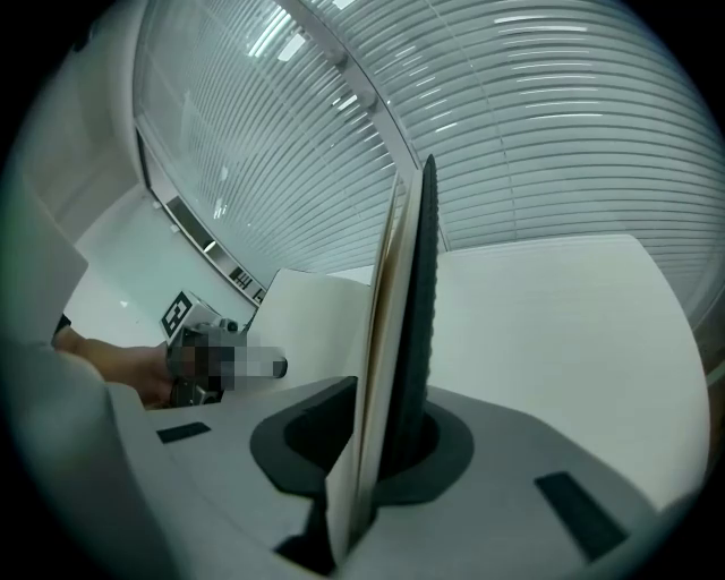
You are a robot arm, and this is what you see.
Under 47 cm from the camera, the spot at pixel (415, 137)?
yep
